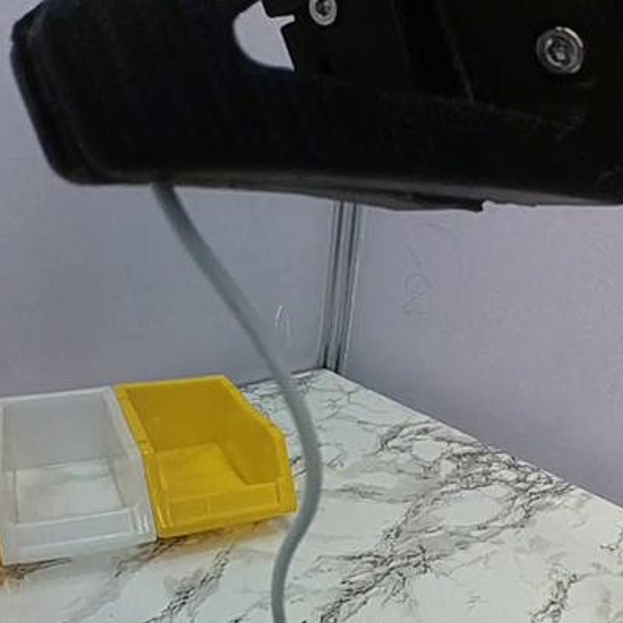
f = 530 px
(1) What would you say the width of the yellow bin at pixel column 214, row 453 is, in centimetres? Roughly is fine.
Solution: Roughly 12 centimetres.
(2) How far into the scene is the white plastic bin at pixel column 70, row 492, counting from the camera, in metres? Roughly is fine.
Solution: The camera is 0.46 metres from the white plastic bin at pixel column 70, row 492.
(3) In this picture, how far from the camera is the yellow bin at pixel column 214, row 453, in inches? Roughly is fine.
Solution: It's roughly 22 inches from the lens.
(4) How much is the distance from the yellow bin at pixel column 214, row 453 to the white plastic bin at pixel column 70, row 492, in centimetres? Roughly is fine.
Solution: Best guess: 16 centimetres.
